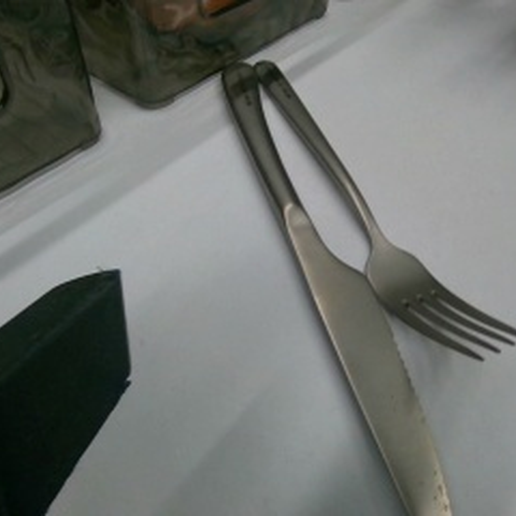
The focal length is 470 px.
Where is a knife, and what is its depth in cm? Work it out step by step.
Location: (351, 314)
Endpoints: (315, 301), (365, 279)
Apparent size = sqrt((365 - 315)**2 + (301 - 279)**2) = 55 px
Actual size ~ 1.9 cm
Distance from the camera = focal length * actual size / apparent size = 470 * 1.9 / 55 = 16.2 cm
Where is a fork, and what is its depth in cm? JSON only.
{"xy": [411, 295], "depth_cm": 16.1}
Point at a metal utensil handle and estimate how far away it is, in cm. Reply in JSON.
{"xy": [278, 89], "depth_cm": 23.3}
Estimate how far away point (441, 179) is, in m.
0.208
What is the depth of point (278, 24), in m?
0.258
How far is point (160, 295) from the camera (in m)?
0.157
